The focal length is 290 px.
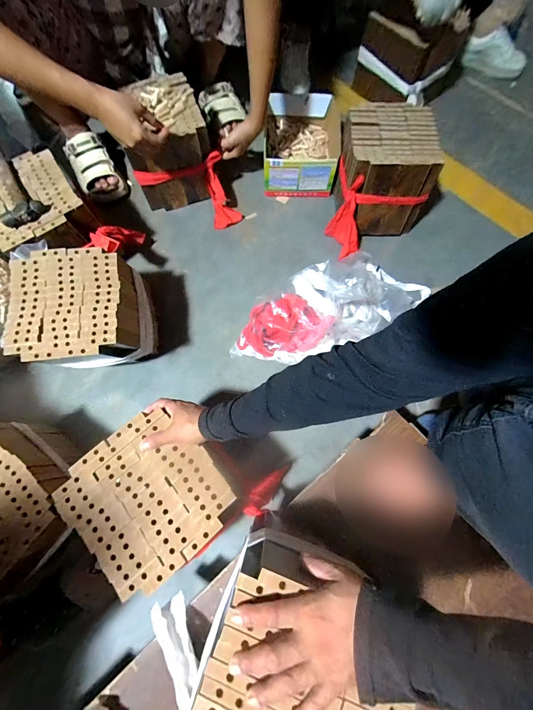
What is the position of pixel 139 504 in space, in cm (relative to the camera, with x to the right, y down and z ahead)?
(-18.2, 21.5, 41.3)

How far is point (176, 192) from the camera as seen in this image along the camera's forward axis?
764 millimetres

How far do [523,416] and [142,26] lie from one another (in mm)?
1009

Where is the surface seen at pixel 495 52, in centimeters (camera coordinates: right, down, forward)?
(74.4, -98.3, 93.1)

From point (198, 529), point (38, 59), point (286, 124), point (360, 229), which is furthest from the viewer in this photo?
point (286, 124)

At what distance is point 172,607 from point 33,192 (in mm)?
807

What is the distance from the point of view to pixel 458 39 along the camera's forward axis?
0.829 meters

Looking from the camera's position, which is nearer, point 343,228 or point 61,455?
point 61,455

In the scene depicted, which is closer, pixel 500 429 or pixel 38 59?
pixel 500 429

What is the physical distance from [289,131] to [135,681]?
4.095 ft

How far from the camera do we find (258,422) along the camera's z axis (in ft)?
1.289

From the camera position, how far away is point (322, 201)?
2.684 feet

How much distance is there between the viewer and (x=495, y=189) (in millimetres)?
942

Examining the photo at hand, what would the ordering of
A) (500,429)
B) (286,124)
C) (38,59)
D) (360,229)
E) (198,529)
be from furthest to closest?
(286,124) → (360,229) → (38,59) → (198,529) → (500,429)

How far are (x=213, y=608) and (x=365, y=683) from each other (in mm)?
270

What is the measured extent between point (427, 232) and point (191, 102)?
68.0 cm

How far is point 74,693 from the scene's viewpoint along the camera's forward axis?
0.521 m

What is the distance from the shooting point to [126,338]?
0.519 meters

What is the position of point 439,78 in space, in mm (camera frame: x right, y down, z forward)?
(507, -811, 840)

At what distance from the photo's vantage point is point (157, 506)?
41.3cm

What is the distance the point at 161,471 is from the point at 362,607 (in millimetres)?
298

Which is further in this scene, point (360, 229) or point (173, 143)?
point (360, 229)

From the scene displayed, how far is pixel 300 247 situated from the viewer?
771mm
